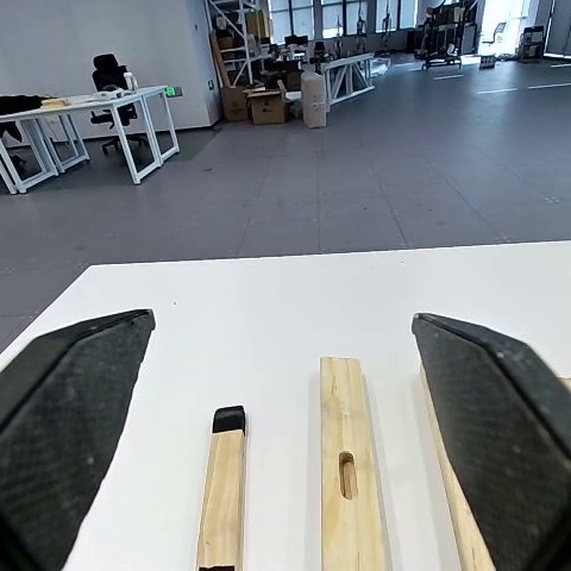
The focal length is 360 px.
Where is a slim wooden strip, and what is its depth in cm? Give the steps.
Position in the image: (351, 510)
Opposite edges: (321, 465), (375, 463)
Apparent size = sqrt((375 - 321)^2 + (465 - 463)^2) = 54 px
Physical size: about 3.6 cm
Depth = focal length * physical size / apparent size = 360 * 3.6 / 54 = 24.0 cm
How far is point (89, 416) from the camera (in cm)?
6.9
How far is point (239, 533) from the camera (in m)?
0.230
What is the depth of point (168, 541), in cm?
23.4
